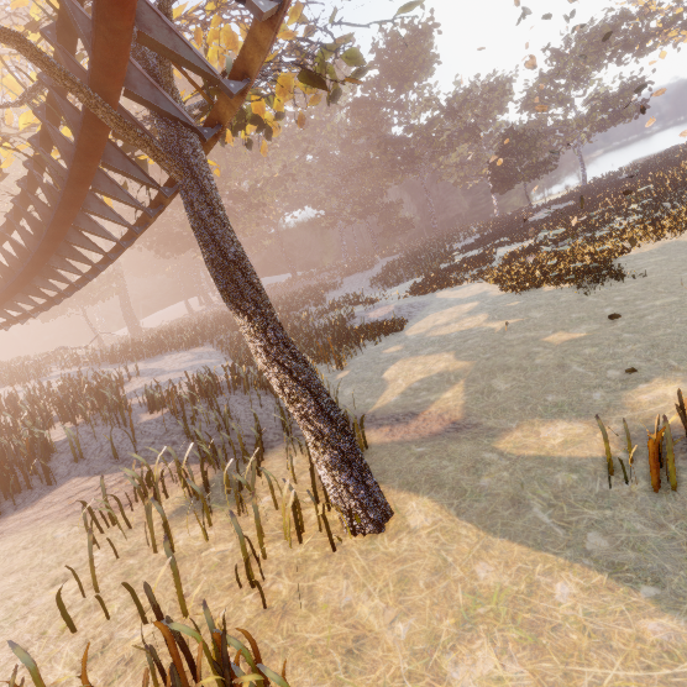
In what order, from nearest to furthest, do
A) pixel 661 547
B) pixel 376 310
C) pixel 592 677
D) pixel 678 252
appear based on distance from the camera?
pixel 592 677
pixel 661 547
pixel 678 252
pixel 376 310

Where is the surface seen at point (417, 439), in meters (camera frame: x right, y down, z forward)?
(1.65, 2.14, 8.85)

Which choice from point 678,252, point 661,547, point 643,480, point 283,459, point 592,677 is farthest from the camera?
point 678,252

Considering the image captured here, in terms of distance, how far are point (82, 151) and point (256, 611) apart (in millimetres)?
6772

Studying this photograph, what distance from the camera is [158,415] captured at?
1381 centimetres

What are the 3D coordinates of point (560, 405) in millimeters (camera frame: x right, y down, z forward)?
(4637, 1331, 8437)

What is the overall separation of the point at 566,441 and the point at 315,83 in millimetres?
8351

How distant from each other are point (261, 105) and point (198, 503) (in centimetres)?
1005

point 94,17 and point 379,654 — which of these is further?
point 379,654

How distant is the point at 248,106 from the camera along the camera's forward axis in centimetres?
1167

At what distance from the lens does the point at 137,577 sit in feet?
20.2

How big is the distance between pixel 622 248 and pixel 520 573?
54.6 feet

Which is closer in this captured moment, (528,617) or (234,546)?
(528,617)

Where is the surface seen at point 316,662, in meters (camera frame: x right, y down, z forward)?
(-0.29, 3.51, 4.37)

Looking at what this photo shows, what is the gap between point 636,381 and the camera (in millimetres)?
8294

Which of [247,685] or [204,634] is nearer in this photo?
[247,685]

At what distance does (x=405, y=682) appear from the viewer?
3.99 m

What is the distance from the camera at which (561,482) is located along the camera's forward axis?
6.36 m

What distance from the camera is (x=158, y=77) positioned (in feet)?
16.2

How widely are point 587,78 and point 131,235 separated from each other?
63199 millimetres

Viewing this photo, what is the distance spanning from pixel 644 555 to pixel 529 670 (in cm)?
214

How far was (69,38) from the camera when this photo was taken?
5.41 meters

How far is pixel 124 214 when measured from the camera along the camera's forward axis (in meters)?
42.3
